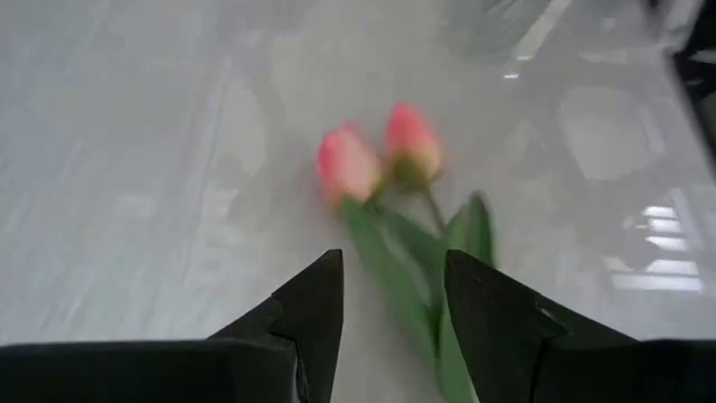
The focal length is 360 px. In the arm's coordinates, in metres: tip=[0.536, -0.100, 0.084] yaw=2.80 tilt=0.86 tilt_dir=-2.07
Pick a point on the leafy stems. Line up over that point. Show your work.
Leafy stems: at (420, 279)
Spot straight below the gripper: (353, 320)
Error right in the picture ≈ 0.034 m
Error up in the picture ≈ 0.022 m
Picture right, in the arm's axes = (cos(yaw), sin(yaw)) = (cos(2.80), sin(2.80)) = (-0.942, 0.335)
Picture up, in the arm's axes = (-sin(yaw), cos(yaw)) = (-0.335, -0.942)
Move = error right × picture right + error up × picture up = 0.034 × (-0.942, 0.335) + 0.022 × (-0.335, -0.942) = (-0.039, -0.009) m
Target = tip + move = (0.536, -0.100) + (-0.039, -0.009) = (0.497, -0.109) m
Length of the move = √((-0.039)² + (-0.009)²) = 0.040 m
Lined up before moving (within 0.02 m)? 0.040 ≥ 0.02, so no
